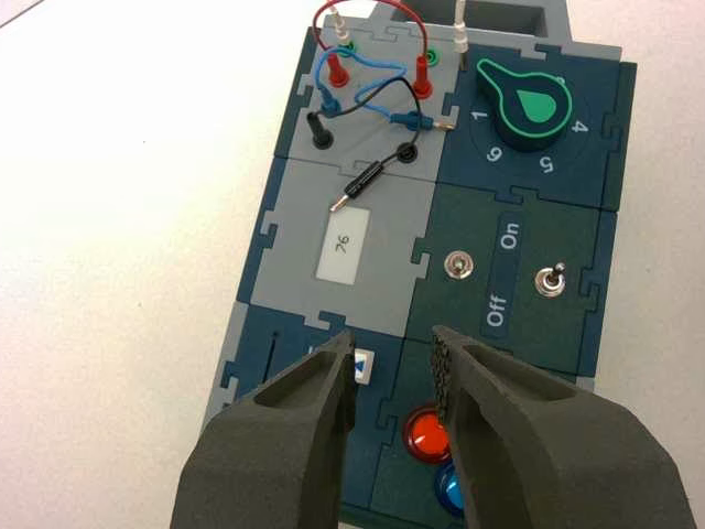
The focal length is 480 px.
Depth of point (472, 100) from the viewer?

about 0.306 metres

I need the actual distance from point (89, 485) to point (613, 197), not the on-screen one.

about 0.438 metres

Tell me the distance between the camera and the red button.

about 0.262 metres

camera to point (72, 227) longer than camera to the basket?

no basket visible

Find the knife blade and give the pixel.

not found

